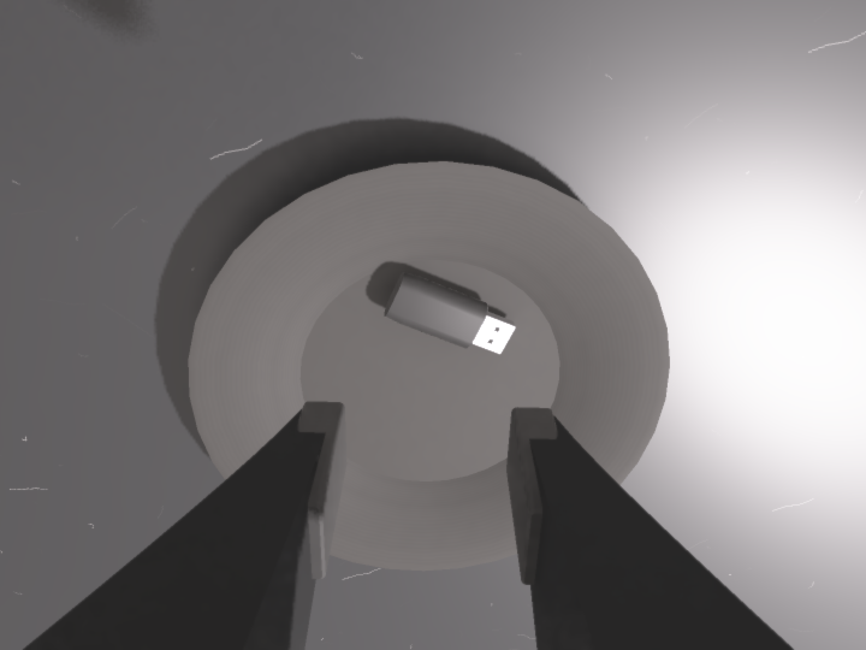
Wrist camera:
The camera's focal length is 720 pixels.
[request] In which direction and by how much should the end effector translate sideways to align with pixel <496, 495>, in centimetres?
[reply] Close to 2.6 centimetres to the right.
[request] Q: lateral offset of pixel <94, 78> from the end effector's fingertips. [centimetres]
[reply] From here, 10.2 centimetres to the left.
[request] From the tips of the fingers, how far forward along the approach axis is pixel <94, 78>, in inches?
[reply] Pixel <94, 78> is 4.2 inches ahead.
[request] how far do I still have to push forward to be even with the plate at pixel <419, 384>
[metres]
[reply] The plate at pixel <419, 384>: 0.112 metres.
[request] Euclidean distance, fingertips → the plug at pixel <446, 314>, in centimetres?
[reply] roughly 10.3 centimetres
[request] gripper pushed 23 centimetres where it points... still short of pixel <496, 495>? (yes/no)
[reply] No
